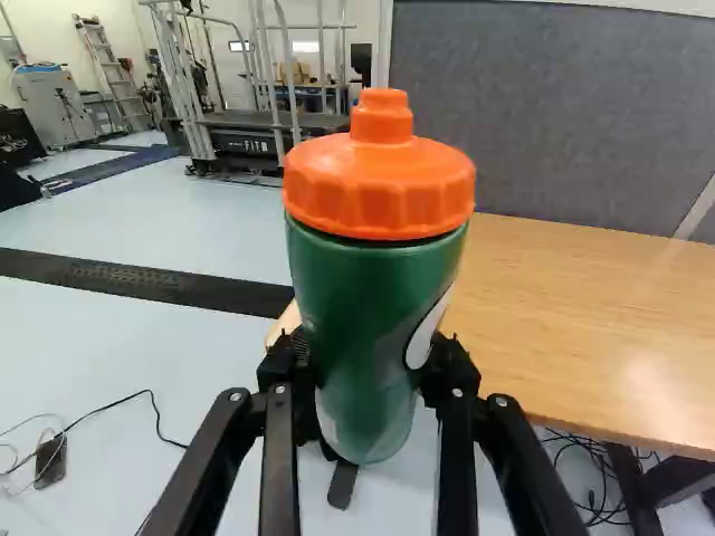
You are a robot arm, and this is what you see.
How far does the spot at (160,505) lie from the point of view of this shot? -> That's 7.9cm.
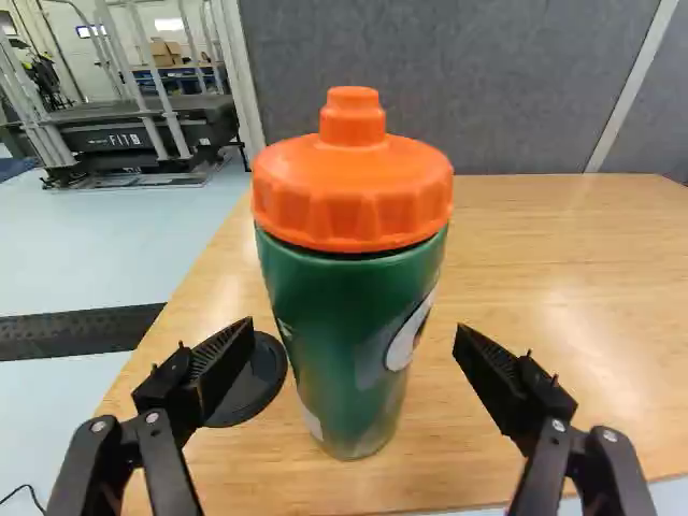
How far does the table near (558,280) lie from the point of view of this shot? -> That's 30.9cm.
